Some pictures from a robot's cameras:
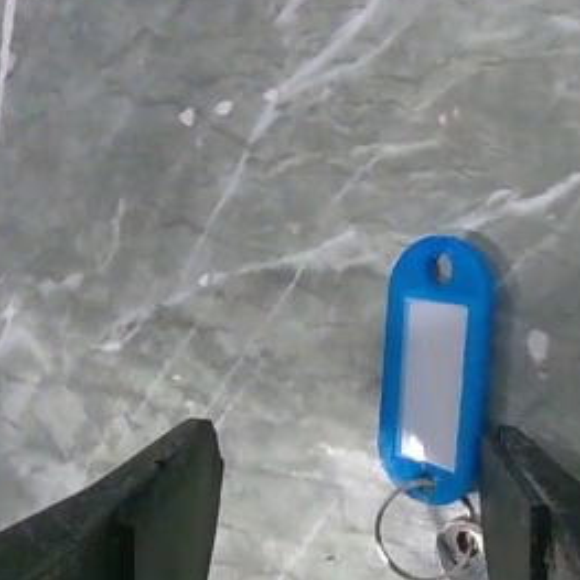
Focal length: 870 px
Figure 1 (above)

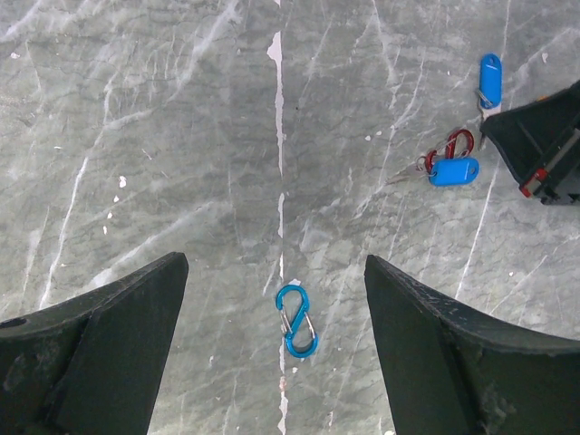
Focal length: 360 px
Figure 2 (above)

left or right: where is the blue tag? right
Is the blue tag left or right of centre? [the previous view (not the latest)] right
